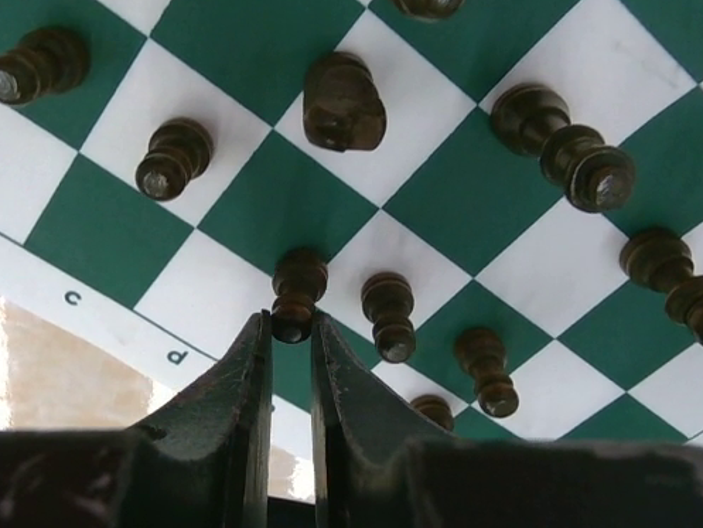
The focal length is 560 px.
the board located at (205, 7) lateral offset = 20 millimetres to the left
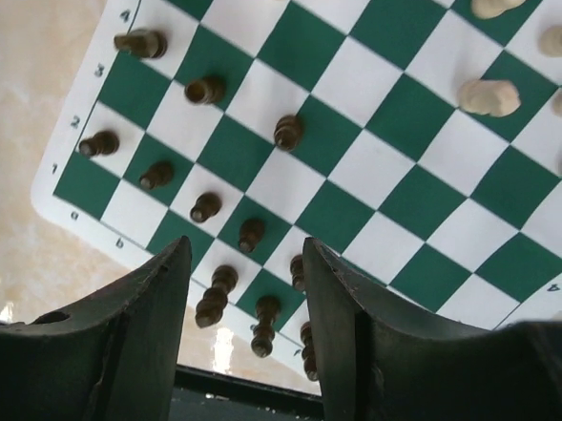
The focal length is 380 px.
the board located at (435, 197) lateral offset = 111 millimetres to the right
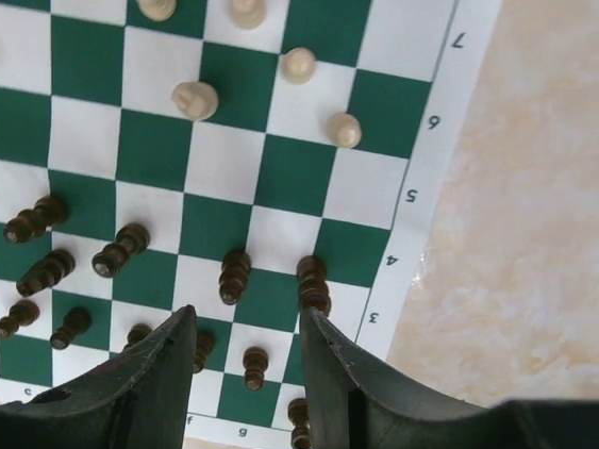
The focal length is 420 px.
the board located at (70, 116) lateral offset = 92 millimetres to the left
